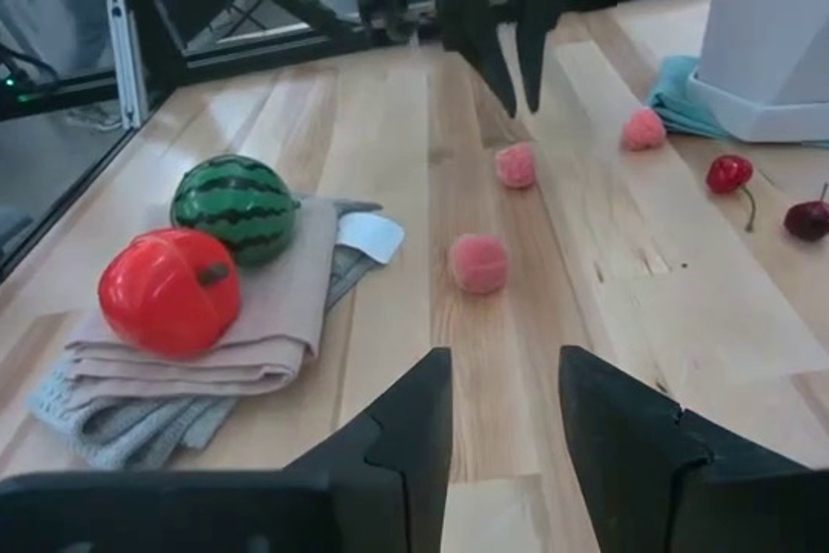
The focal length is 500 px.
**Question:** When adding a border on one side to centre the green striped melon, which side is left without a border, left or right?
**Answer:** right

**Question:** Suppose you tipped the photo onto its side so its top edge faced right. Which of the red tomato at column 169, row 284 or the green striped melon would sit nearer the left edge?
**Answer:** the red tomato

